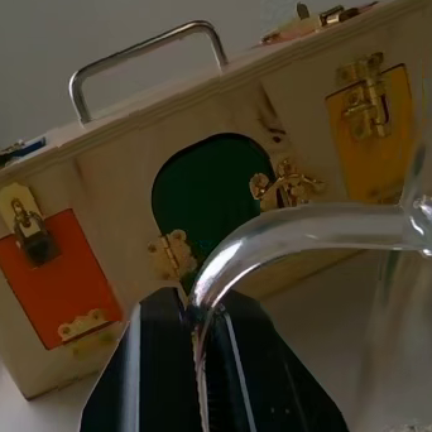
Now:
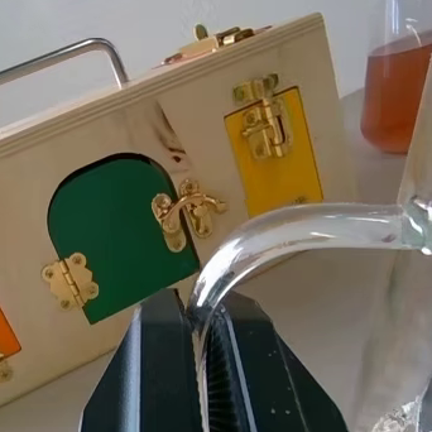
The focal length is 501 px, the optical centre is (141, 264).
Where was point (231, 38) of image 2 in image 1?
[335, 17]
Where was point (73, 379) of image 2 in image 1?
hidden
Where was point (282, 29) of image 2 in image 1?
[389, 7]
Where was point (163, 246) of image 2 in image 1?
hidden
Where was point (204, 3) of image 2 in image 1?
out of view
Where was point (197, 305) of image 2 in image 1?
on the gripper
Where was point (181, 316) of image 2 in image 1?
on the gripper
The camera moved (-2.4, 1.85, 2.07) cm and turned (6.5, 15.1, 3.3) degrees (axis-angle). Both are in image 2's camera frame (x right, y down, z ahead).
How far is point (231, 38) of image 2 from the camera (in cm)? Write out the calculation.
Match in image 1: (335, 17)
Lens distortion: too large to triangulate
Estimated depth ~ 25.9 cm
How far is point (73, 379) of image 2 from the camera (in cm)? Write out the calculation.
Match in image 1: hidden, so can't triangulate
Estimated depth ~ 25.6 cm
